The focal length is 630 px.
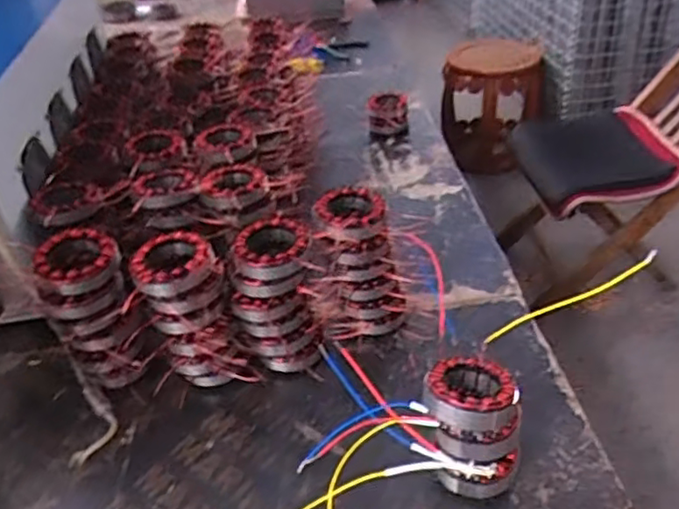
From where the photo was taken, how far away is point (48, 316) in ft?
2.339

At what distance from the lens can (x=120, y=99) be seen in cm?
111.7

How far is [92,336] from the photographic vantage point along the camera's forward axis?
737mm

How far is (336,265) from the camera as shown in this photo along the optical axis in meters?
0.744

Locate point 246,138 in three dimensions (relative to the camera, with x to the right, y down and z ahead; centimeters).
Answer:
(-13.7, -17.2, 93.4)

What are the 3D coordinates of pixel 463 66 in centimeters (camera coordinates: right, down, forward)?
(38.2, -57.8, 190.1)

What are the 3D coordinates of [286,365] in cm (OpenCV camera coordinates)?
(-6.4, 13.7, 77.5)

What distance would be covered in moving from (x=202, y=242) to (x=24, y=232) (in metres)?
0.240

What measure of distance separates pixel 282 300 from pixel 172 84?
1.900ft

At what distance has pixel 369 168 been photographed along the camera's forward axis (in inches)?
47.70

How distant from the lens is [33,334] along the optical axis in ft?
2.847

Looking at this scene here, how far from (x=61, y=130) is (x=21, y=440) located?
1.530ft

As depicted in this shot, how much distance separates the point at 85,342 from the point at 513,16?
1.752 m

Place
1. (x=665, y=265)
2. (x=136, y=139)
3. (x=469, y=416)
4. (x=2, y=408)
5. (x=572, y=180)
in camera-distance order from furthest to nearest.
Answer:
(x=665, y=265) → (x=572, y=180) → (x=136, y=139) → (x=2, y=408) → (x=469, y=416)

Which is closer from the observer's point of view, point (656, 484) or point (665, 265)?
point (656, 484)

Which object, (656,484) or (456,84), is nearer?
(656,484)

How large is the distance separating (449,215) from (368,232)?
357 millimetres

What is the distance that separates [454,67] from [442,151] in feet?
2.699

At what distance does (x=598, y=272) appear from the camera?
4.882 feet

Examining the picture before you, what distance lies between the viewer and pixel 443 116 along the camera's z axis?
2198 millimetres

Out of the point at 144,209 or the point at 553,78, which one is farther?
the point at 553,78

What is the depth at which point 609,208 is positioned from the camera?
1.401m

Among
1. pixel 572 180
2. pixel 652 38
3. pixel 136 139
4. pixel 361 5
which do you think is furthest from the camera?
pixel 361 5
